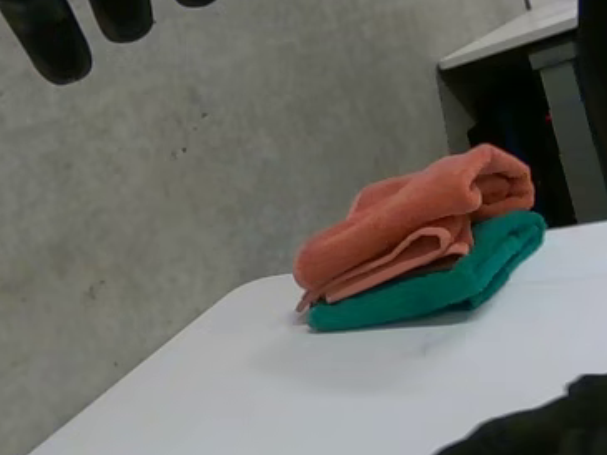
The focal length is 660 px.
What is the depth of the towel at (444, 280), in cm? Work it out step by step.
Physical size ≈ 22.2 cm
Edges: (348, 329), (542, 232)
Size in the image = √((542 − 348)² + (329 − 232)²) = 217 px
Distance from the camera = focal length × physical size / size in the image = 660 × 22.2 / 217 = 67.5 cm
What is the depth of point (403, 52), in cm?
153.6
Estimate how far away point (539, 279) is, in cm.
60.1
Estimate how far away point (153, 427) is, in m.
0.60
